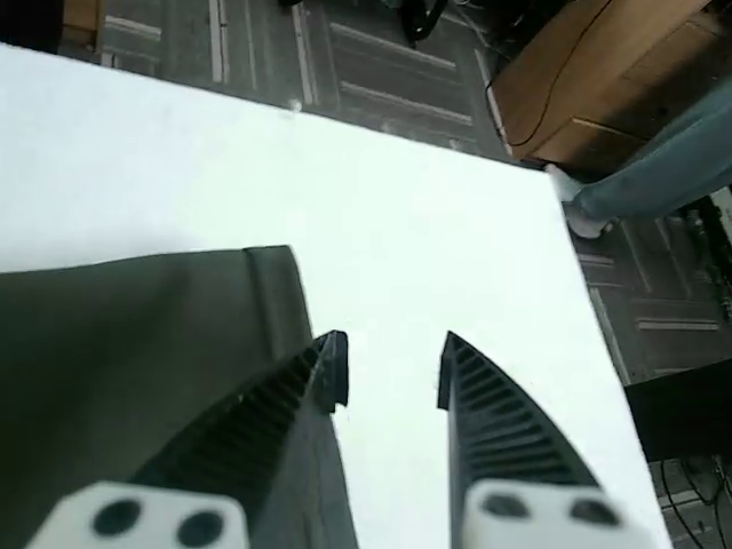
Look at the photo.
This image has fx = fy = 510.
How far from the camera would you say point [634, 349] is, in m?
1.593
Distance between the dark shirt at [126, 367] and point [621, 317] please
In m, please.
1.690
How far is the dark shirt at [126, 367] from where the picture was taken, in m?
0.169
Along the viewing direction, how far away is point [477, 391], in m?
0.110
